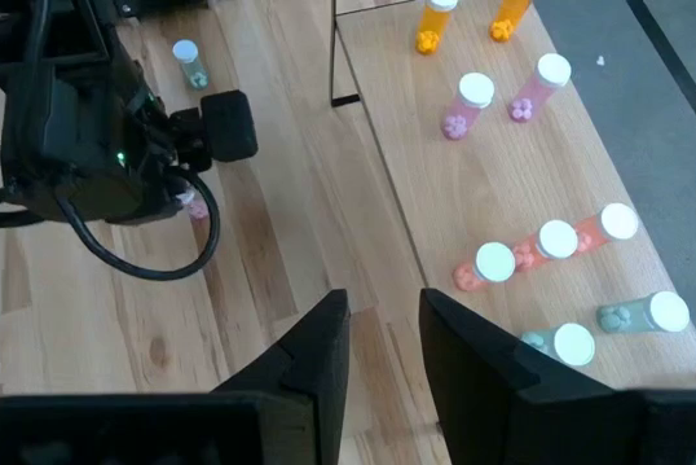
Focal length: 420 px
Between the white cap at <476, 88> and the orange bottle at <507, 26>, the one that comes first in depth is the white cap.
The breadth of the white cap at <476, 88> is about 2.6cm.
